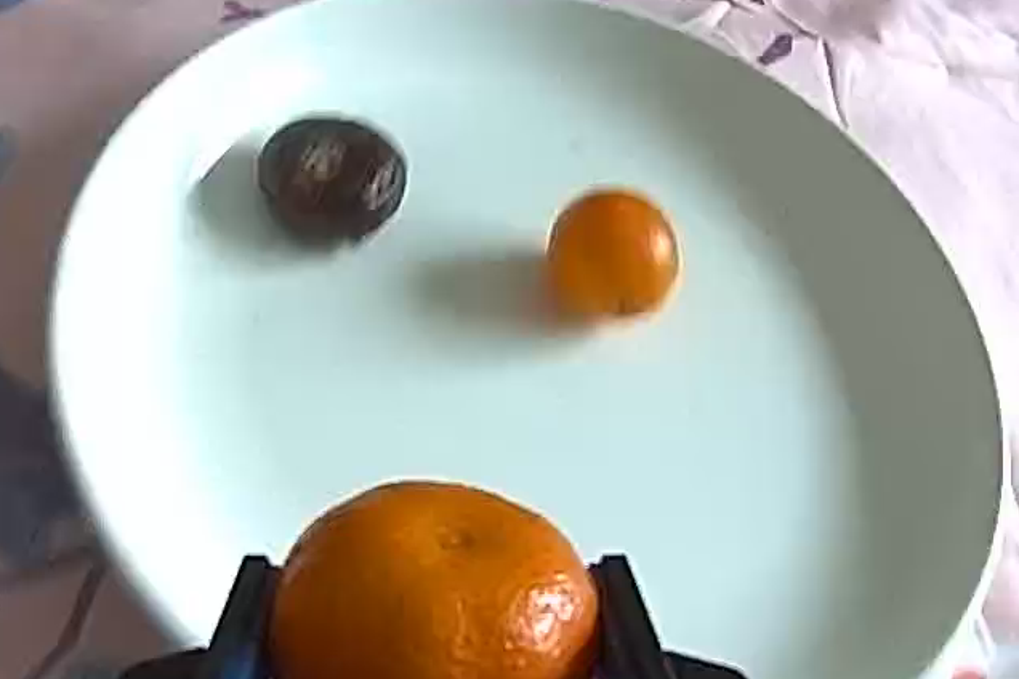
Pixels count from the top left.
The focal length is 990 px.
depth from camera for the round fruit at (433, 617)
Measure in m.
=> About 0.098 m
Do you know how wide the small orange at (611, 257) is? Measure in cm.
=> About 3.5 cm
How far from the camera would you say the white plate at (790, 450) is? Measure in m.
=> About 0.258 m
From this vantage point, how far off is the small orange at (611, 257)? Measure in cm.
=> About 25.3 cm
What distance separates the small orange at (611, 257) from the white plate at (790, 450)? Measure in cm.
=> About 7.4 cm
